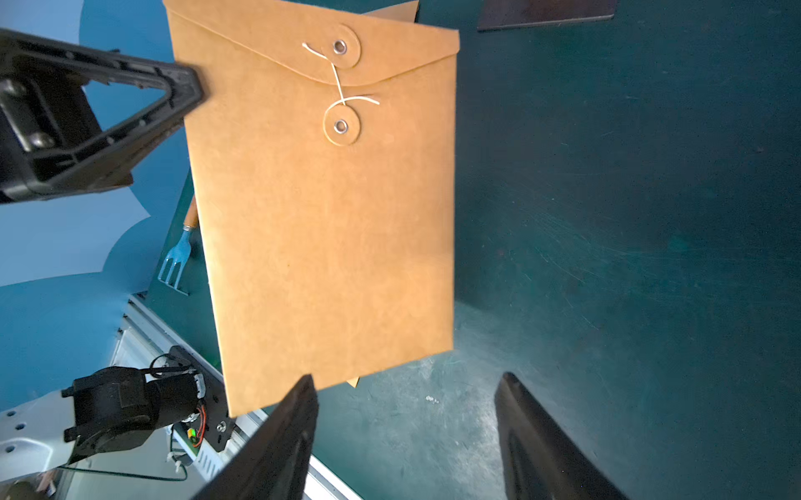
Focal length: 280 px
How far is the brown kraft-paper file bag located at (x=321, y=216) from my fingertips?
10.7 cm
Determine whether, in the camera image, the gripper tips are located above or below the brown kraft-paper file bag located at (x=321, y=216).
below
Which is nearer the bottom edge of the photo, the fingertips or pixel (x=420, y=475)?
pixel (x=420, y=475)
